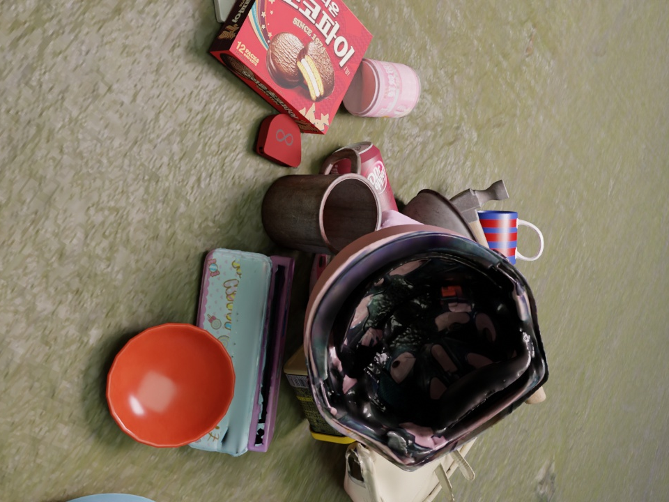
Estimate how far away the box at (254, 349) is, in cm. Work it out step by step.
Opposite edges: (249, 252), (224, 453)
True size ≈ 22.0 cm
Size in the image = sqrt((249 - 224)^2 + (453 - 252)^2) = 203 px
Focal length ≈ 640 px
Distance = focal length * true size / size in the image = 640 * 22.0 / 203 = 69.4 cm
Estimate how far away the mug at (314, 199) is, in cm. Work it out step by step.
Opposite edges: (267, 235), (373, 185)
True size ≈ 13.0 cm
Size in the image = sqrt((373 - 267)^2 + (235 - 185)^2) = 117 px
Distance = focal length * true size / size in the image = 640 * 13.0 / 117 = 71.1 cm
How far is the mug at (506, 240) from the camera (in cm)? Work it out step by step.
Opposite edges: (478, 211), (540, 256)
True size ≈ 11.3 cm
Size in the image = sqrt((540 - 478)^2 + (256 - 211)^2) = 77 px
Distance = focal length * true size / size in the image = 640 * 11.3 / 77 = 93.9 cm
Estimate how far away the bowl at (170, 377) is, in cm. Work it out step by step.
Opposite edges: (105, 385), (234, 385)
True size ≈ 12.7 cm
Size in the image = 234 - 105 = 129 px
Distance = focal length * true size / size in the image = 640 * 12.7 / 129 = 63.0 cm
